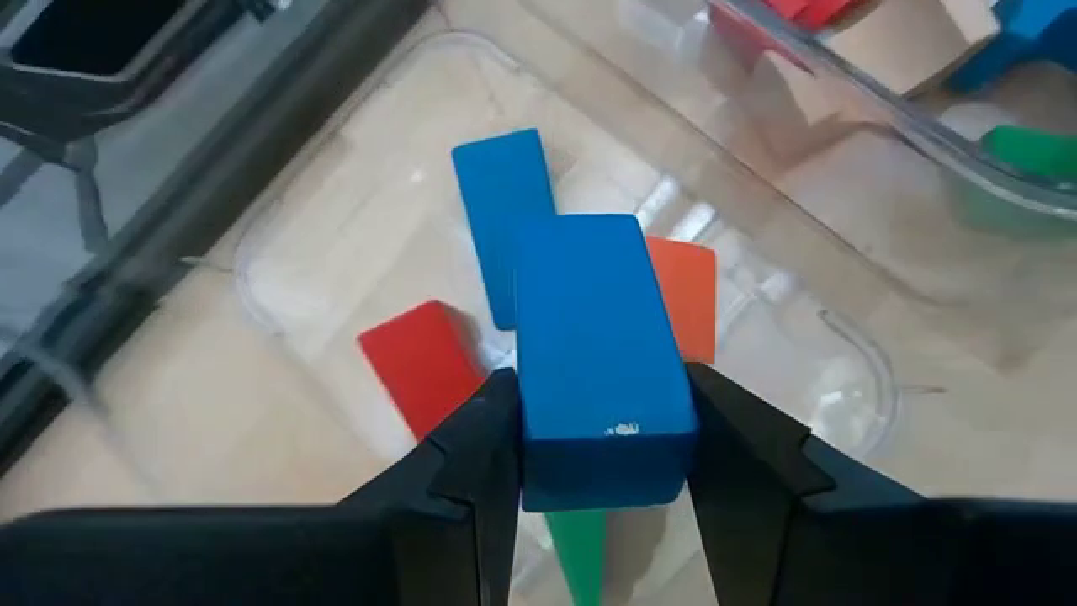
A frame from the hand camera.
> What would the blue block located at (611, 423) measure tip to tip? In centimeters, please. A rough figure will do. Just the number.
6
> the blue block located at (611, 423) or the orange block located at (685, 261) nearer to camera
blue block
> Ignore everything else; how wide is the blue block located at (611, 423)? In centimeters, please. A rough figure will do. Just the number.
3
